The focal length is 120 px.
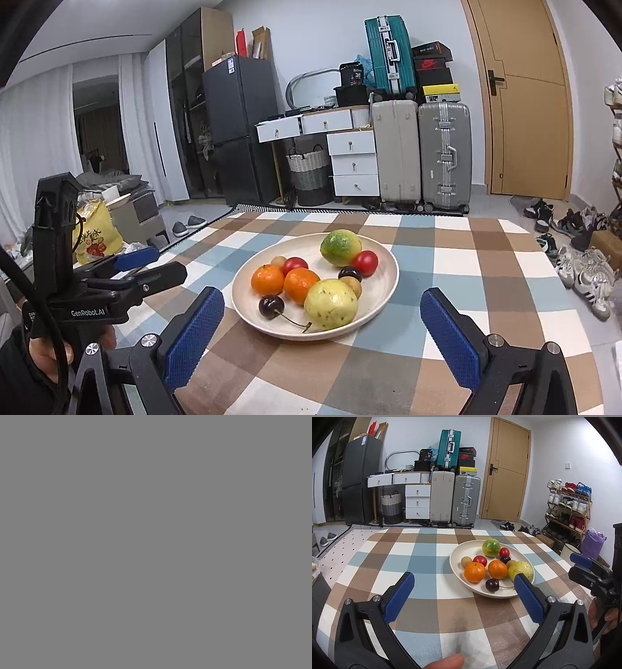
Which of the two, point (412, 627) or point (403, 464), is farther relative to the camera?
point (403, 464)

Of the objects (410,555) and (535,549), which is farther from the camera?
(535,549)

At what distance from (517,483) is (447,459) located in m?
1.819

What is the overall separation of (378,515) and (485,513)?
7.781 ft

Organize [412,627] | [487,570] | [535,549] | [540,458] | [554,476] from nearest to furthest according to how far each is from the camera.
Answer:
[412,627] → [487,570] → [535,549] → [554,476] → [540,458]

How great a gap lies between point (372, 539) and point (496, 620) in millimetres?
503

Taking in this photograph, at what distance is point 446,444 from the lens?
147.4 cm

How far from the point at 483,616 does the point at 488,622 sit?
1.7 cm

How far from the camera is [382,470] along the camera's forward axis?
5.405ft

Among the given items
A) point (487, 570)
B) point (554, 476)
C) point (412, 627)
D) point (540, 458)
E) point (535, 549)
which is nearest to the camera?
point (412, 627)

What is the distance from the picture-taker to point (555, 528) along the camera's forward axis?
5.510 feet

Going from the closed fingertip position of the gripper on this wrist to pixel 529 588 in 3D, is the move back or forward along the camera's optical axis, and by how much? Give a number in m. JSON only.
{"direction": "back", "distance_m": 0.055}

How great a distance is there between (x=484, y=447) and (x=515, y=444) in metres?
0.848

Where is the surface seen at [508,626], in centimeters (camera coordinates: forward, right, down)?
(18.2, 9.2, 18.0)

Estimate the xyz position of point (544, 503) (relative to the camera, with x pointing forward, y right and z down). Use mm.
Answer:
(2076, 1759, -763)

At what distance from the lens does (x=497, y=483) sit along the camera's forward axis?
8.078ft

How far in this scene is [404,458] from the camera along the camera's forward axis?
1.658m

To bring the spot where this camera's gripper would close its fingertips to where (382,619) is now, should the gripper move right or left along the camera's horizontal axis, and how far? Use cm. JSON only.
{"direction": "left", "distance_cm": 4.6}

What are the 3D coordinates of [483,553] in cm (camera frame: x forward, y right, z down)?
(39.5, 6.6, 5.0)

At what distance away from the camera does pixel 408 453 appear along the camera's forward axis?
1.632 meters

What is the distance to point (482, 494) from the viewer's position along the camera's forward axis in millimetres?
2543

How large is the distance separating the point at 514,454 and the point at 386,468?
280.7 cm

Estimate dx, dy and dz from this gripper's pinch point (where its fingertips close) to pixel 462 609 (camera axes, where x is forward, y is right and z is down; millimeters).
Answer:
(85, -3, 110)

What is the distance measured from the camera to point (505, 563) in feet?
1.135

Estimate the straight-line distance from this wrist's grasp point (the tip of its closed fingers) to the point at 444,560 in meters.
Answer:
0.233

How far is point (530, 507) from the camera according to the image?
2.614 metres
